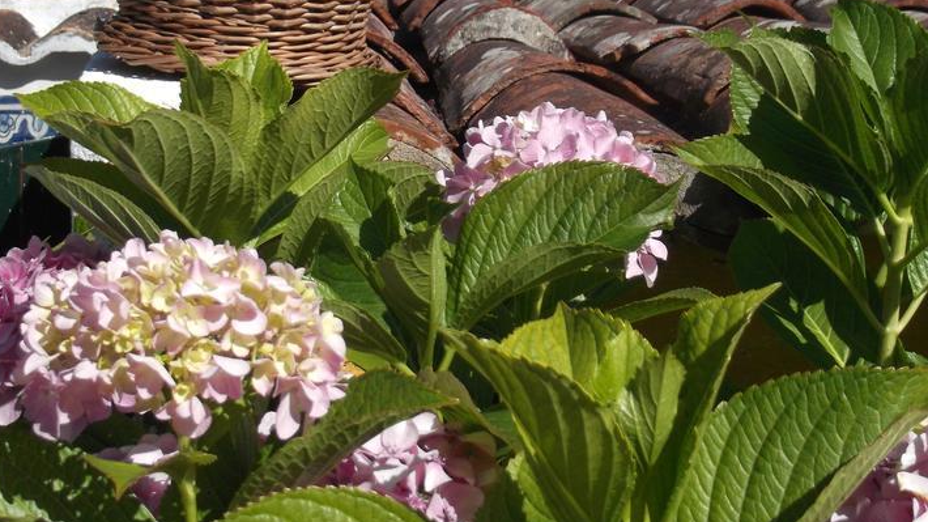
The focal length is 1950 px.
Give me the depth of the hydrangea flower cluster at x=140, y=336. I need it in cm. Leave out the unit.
90.9
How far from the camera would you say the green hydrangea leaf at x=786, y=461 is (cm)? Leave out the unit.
88.3
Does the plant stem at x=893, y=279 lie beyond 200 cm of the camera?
nope
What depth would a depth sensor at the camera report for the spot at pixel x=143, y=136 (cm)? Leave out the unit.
99.5
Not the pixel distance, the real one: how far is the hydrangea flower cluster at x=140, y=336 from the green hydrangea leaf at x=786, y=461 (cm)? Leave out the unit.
30.4
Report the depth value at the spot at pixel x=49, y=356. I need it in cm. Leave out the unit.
91.7
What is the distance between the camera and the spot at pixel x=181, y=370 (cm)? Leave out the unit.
91.0
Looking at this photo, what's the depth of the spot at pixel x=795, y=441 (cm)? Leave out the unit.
88.5
